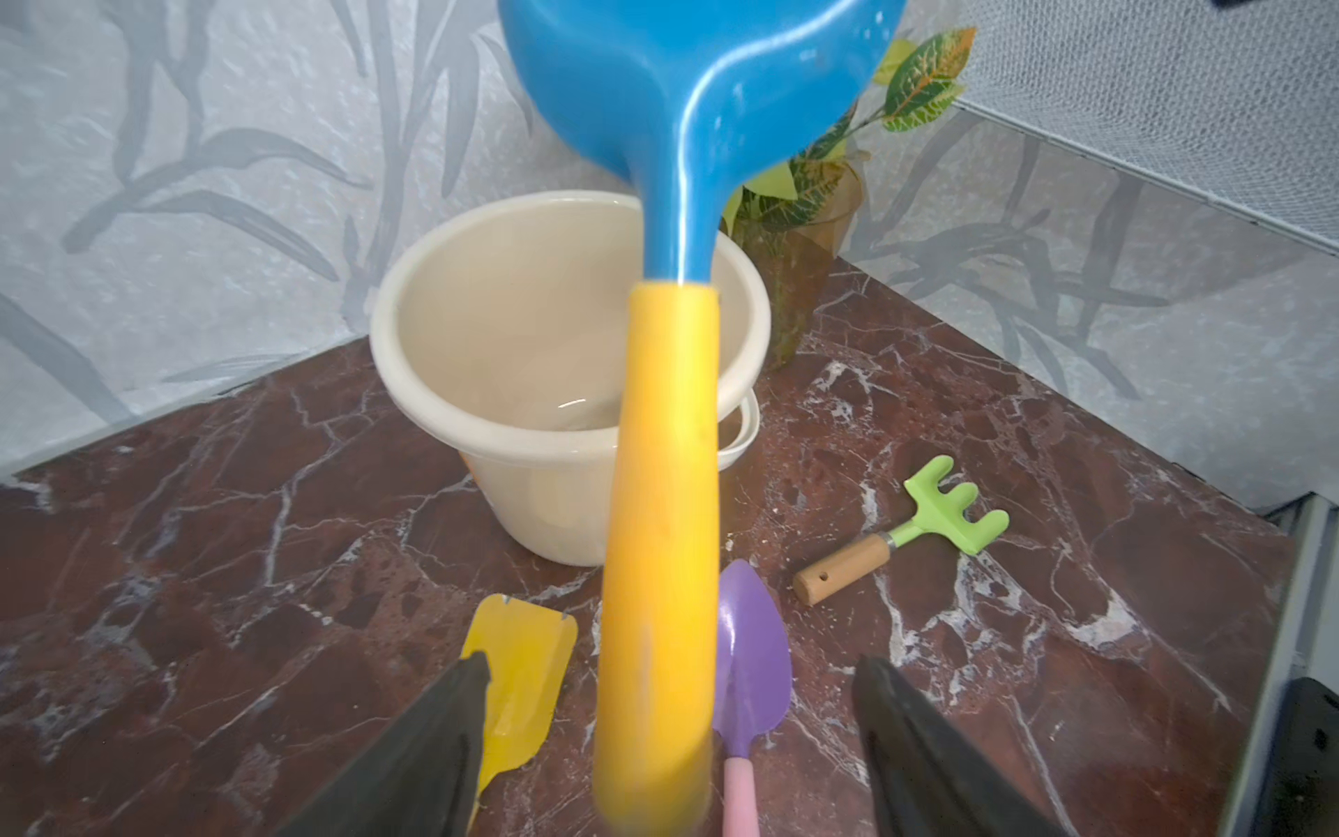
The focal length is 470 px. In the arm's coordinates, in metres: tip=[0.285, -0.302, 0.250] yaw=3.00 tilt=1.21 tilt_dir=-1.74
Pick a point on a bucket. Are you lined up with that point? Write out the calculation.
Bucket: at (535, 500)
Where the gripper would land, going straight down: (667, 681)
Gap right in the picture ≈ -0.065 m
Gap up in the picture ≈ 0.115 m
Picture right, in the arm's axes = (cos(yaw), sin(yaw)) = (cos(3.00), sin(3.00)) = (-0.990, 0.141)
Picture up, in the arm's axes = (-sin(yaw), cos(yaw)) = (-0.141, -0.990)
Move = gap right × picture right + gap up × picture up = -0.065 × (-0.990, 0.141) + 0.115 × (-0.141, -0.990) = (0.048, -0.123) m
Goal = tip + move = (0.285, -0.302) + (0.048, -0.123) = (0.333, -0.425) m
Distance to move = √(0.048² + (-0.123)²) = 0.132 m
Lined up (within 0.02 m)? 0.132 ≥ 0.02, so no
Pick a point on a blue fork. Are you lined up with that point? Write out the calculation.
Blue fork: at (664, 507)
Where the gripper would land, going straight down: (667, 681)
Gap right in the picture ≈ -0.003 m
Gap up in the picture ≈ 0.016 m
Picture right, in the arm's axes = (cos(yaw), sin(yaw)) = (cos(3.00), sin(3.00)) = (-0.990, 0.141)
Picture up, in the arm's axes = (-sin(yaw), cos(yaw)) = (-0.141, -0.990)
Move = gap right × picture right + gap up × picture up = -0.003 × (-0.990, 0.141) + 0.016 × (-0.141, -0.990) = (0.001, -0.016) m
Goal = tip + move = (0.285, -0.302) + (0.001, -0.016) = (0.286, -0.318) m
Distance to move = √(0.001² + (-0.016)²) = 0.016 m
Lined up (within 0.02 m)? 0.016 < 0.02, so yes
